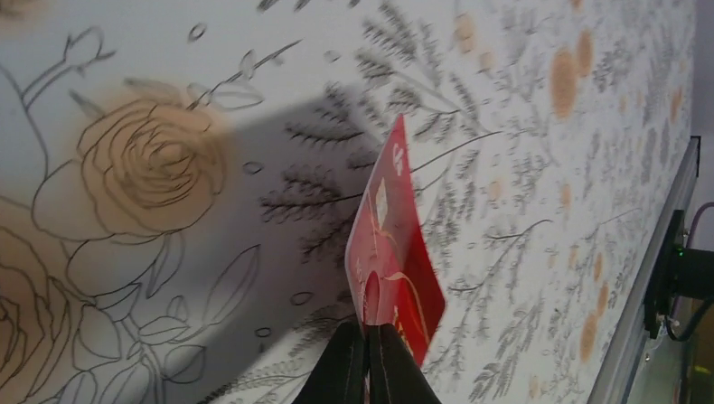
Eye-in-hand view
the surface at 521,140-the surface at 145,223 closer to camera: the surface at 145,223
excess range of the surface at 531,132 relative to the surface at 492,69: 1.3 inches
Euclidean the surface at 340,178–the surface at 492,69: 3.7 inches
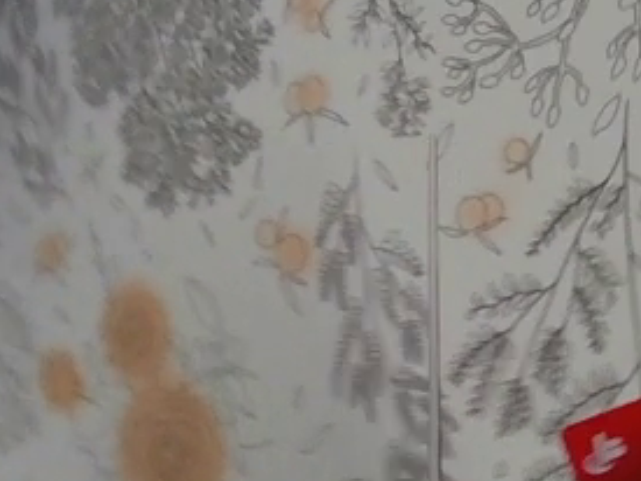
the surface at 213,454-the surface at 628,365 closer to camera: the surface at 628,365
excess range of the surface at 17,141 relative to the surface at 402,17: 3.6 inches
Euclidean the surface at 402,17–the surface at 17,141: 6.4 inches
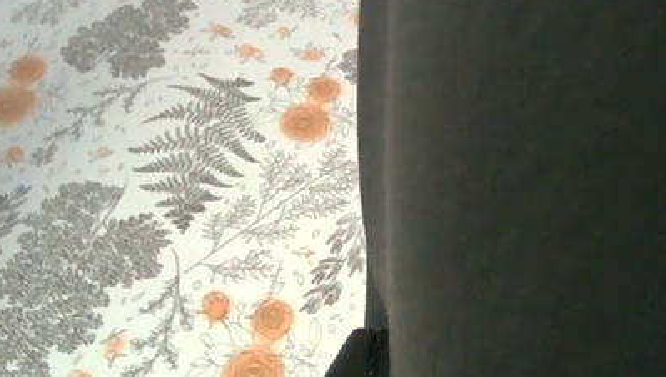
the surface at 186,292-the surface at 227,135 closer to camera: the surface at 186,292
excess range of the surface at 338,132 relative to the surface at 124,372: 4.8 inches
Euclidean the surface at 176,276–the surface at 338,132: 6.9 inches
